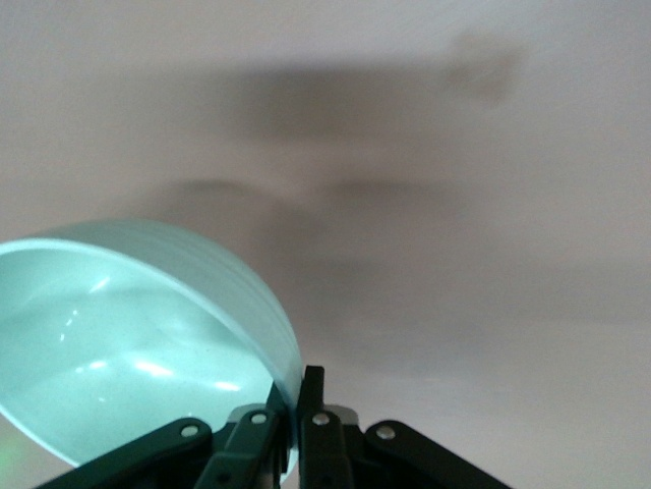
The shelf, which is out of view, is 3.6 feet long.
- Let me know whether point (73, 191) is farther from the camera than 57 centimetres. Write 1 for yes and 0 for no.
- 0
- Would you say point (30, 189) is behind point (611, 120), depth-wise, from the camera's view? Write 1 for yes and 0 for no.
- 1
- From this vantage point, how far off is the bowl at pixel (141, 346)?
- Roughly 19 centimetres
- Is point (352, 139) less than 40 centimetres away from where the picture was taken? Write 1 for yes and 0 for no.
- 1
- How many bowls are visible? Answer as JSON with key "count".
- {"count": 1}
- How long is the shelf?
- 3.6 feet
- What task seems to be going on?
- Gripping and holding a bowl
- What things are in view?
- A pale mint-green bowl, black gripper fingers with metal screws, and a plain light surface with shadows.
